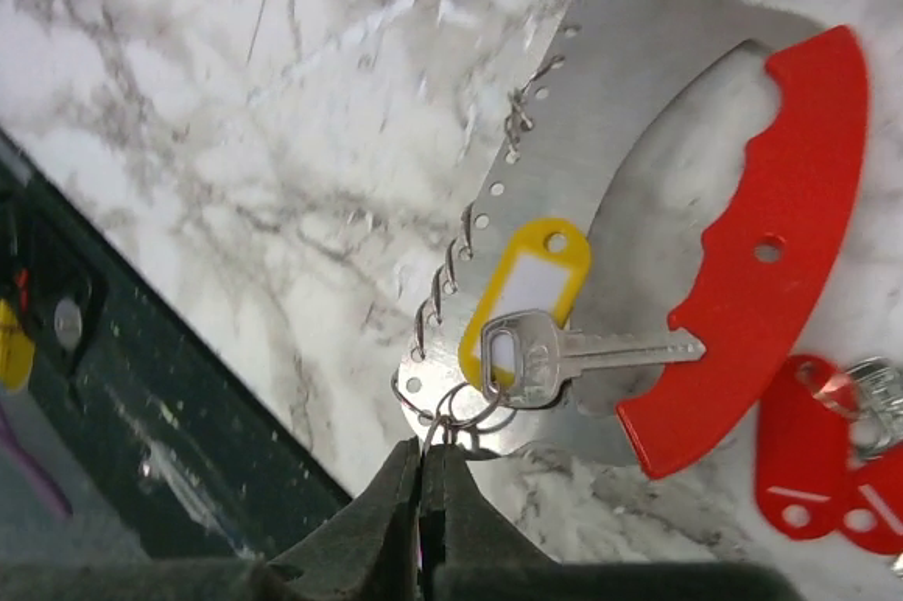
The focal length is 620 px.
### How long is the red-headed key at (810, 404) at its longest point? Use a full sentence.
The object referred to as the red-headed key at (810, 404) is roughly 4.9 centimetres long.

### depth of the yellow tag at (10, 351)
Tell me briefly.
The yellow tag at (10, 351) sits 40.6 centimetres from the camera.

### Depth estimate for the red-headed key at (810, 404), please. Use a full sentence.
The distance between the lens and the red-headed key at (810, 404) is 15.7 centimetres.

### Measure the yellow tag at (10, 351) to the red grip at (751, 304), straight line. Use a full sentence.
As the crow flies, the yellow tag at (10, 351) to the red grip at (751, 304) is 45.1 centimetres.

